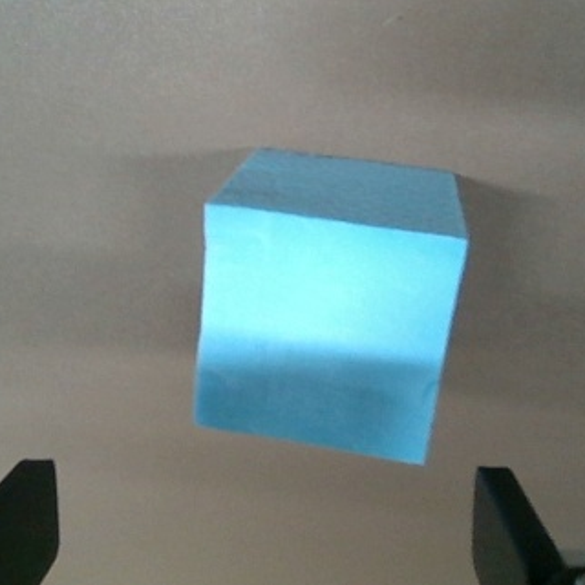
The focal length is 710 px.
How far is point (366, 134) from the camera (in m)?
0.204
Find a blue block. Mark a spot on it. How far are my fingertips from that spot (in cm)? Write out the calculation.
Where the fingertips would meet: at (266, 507), depth: about 16.4 cm
Blue block: at (335, 258), depth: about 15.1 cm
Ahead = object depth - fingertip depth = 15.1 - 16.4 = -1.3 cm
Right of the fingertips: about 1.6 cm
Down from the fingertips: about -5.8 cm
Straight-line distance = sqrt(ahead^2 + right^2 + down^2) = sqrt((-1.3)^2 + 1.6^2 + (-5.8)^2) = 6.2 cm
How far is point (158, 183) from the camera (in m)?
0.217
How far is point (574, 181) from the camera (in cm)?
20.1
